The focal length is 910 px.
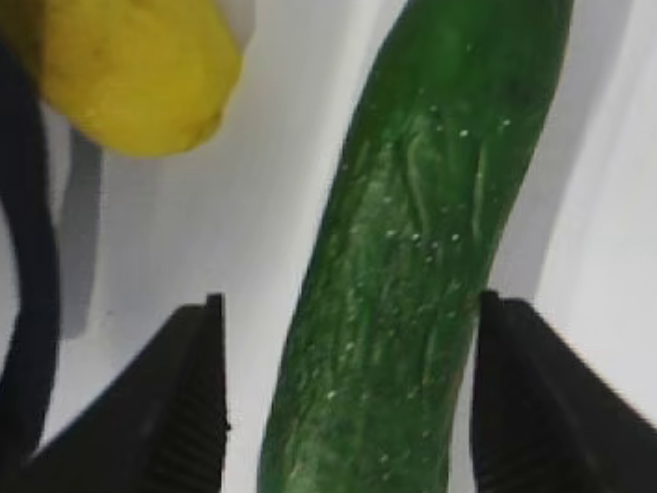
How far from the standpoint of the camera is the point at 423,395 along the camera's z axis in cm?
22.6

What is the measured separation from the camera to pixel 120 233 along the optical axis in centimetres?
28.5

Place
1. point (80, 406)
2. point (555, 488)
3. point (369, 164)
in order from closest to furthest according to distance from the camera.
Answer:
1. point (555, 488)
2. point (369, 164)
3. point (80, 406)

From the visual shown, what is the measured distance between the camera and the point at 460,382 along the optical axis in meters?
0.235

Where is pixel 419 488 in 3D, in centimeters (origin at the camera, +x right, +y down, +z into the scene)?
(2.3, 6.0, 23.3)

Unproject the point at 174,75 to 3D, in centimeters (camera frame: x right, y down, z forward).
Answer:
(-4.1, -4.6, 24.1)

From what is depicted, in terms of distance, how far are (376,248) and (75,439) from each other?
13.9 centimetres

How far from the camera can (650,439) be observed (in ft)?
0.280

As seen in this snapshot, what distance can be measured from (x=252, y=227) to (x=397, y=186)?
6.9cm

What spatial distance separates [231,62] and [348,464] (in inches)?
4.38

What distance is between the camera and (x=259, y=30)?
10.17 inches

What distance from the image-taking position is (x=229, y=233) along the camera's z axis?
0.897 ft

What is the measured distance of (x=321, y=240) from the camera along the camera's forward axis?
0.233 metres

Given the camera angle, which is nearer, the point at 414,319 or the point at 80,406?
the point at 414,319

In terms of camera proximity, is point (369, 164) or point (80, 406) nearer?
point (369, 164)

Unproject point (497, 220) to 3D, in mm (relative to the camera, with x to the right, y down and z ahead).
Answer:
(41, -6, 223)

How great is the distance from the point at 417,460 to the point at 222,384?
119 mm

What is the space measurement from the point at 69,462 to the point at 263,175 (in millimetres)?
188

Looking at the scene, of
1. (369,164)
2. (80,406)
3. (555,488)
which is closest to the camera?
(555,488)

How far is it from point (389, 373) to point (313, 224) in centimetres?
5.8

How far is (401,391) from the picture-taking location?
0.739 feet

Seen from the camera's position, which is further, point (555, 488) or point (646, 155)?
point (646, 155)

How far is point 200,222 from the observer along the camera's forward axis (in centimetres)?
27.6
